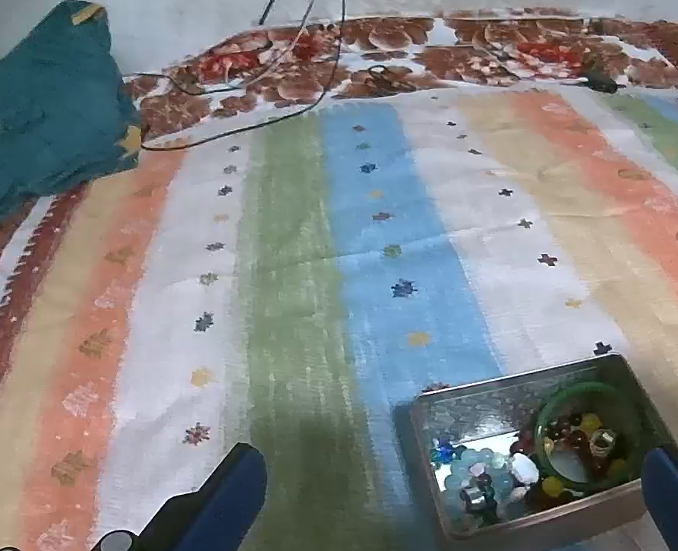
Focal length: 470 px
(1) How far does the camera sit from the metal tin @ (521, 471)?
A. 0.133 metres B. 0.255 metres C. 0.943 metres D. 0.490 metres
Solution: B
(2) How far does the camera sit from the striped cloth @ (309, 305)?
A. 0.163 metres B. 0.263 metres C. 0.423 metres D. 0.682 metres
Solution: C
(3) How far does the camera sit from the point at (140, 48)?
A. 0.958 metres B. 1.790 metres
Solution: A
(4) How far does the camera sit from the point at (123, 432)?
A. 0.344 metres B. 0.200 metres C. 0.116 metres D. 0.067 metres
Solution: A
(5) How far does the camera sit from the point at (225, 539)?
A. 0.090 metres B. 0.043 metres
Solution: A
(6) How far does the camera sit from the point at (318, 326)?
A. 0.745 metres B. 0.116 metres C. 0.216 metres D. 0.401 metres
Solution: D
